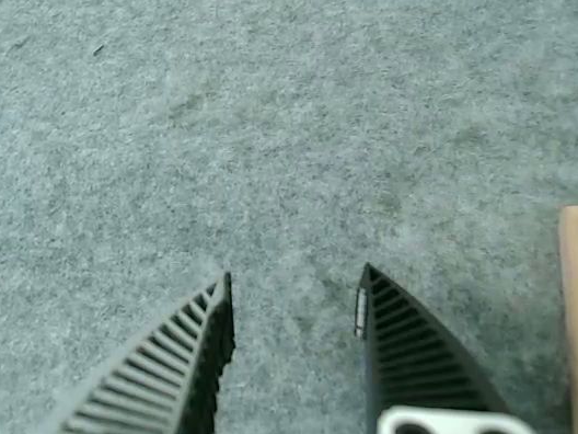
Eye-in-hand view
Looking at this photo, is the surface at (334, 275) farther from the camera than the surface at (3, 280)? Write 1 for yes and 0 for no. 0
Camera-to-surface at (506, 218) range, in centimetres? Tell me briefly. 17.0 centimetres, roughly.
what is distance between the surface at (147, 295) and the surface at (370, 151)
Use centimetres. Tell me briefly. It's about 10.7 centimetres.
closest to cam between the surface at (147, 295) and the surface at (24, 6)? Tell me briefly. The surface at (147, 295) is nearer the lens.
